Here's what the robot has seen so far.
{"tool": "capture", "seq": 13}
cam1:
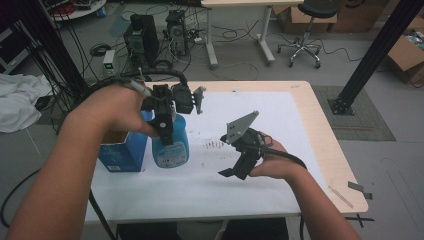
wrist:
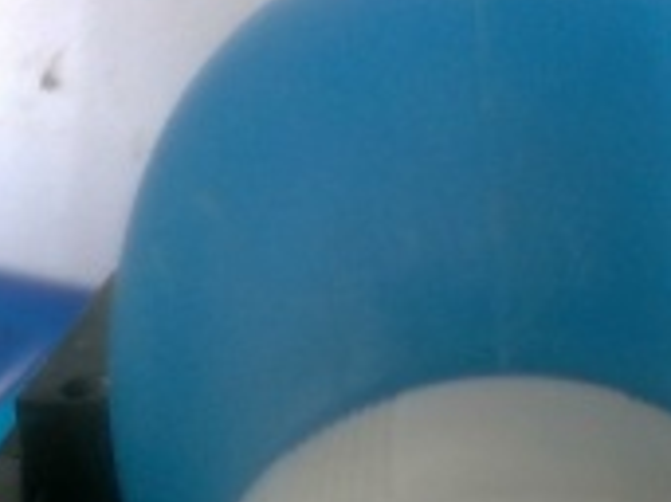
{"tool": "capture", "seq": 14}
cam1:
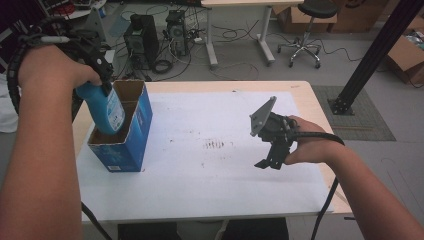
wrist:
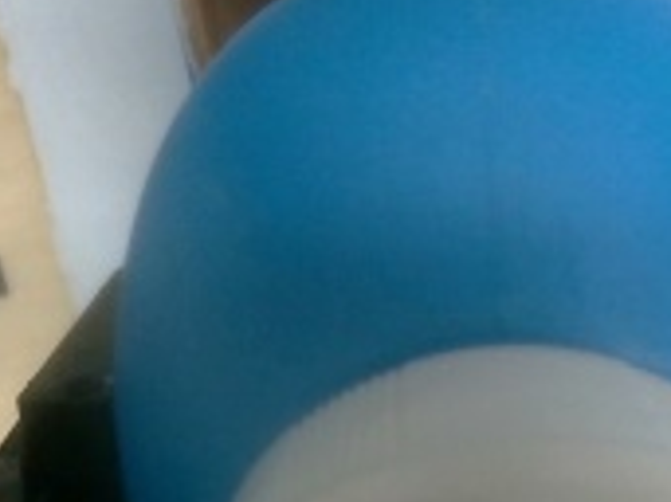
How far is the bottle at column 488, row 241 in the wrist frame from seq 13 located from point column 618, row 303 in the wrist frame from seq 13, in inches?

0.5

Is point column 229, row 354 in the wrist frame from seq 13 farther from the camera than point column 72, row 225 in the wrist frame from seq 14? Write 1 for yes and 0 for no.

0

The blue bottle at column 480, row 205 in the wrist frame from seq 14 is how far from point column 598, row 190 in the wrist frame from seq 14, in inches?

0.4

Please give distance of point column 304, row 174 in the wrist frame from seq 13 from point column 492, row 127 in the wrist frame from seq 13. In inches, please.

0.7

